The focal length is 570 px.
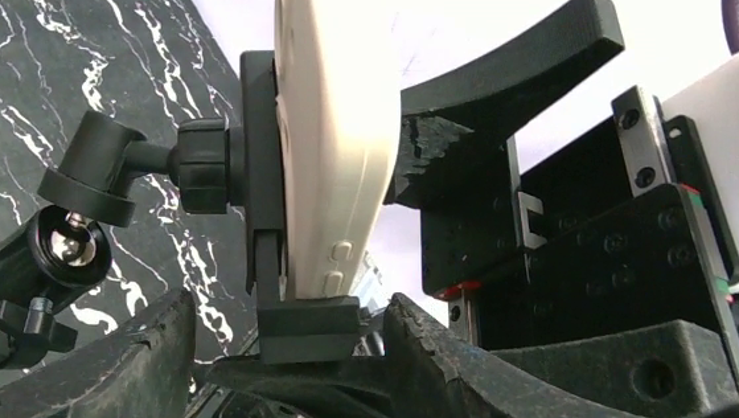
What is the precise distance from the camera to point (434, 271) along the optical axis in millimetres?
219

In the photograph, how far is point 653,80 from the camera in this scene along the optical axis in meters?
0.623

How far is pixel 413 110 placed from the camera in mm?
189

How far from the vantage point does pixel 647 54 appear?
61.8cm

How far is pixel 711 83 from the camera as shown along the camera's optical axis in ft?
0.533

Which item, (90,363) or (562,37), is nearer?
(90,363)

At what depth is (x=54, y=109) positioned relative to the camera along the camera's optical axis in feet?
1.448

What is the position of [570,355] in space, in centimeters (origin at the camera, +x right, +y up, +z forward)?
(4.4, -3.3, 13.3)

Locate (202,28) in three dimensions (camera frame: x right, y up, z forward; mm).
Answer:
(-204, 220, 684)

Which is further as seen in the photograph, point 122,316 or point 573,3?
point 122,316

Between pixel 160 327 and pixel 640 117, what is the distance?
0.140 metres

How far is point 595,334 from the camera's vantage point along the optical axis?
0.153 m

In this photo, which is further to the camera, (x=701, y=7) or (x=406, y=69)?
(x=406, y=69)

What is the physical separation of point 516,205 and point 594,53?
50 mm

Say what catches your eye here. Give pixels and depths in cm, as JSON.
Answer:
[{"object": "phone stand", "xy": [93, 163], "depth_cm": 17.4}]

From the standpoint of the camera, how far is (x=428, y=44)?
0.668 metres

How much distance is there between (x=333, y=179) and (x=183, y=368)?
0.200ft

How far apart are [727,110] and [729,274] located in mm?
43
